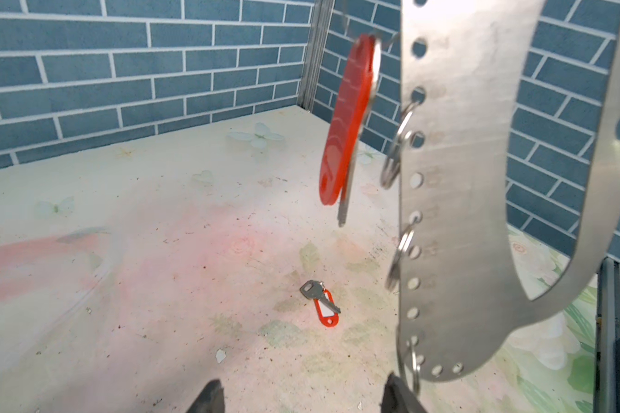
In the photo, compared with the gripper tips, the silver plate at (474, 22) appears higher.
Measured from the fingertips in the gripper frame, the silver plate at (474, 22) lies 5 centimetres to the right, 9 centimetres up and 3 centimetres forward.
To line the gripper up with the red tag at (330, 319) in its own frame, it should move 4 centimetres to the right and 17 centimetres down.
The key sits 28 centimetres from the gripper's fingertips.
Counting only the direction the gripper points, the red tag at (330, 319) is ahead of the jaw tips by 20 centimetres.
